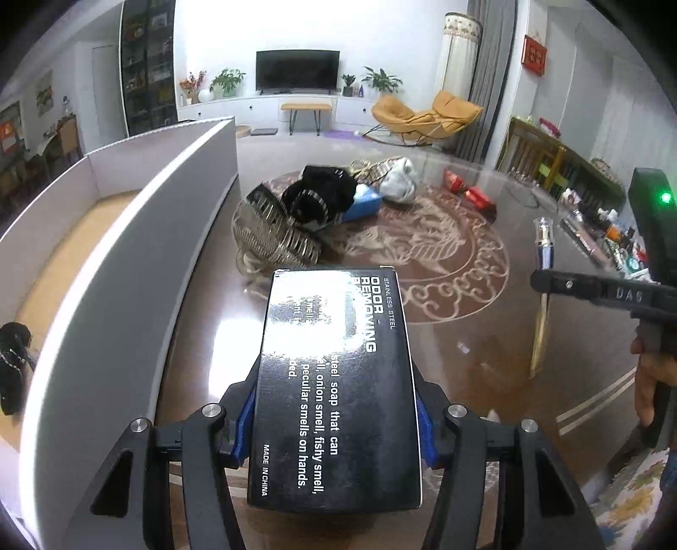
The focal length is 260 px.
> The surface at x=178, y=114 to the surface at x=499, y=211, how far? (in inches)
It's about 131.0 inches.
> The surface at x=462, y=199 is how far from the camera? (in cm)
The surface at x=462, y=199 sits about 39.2 centimetres away.
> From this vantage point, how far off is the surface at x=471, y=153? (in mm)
I'd say 2128 millimetres.
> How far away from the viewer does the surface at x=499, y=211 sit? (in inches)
Estimated at 15.4 inches.
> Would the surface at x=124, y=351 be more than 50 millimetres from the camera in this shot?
Yep
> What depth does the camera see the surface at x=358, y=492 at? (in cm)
Depth: 6.7 centimetres.
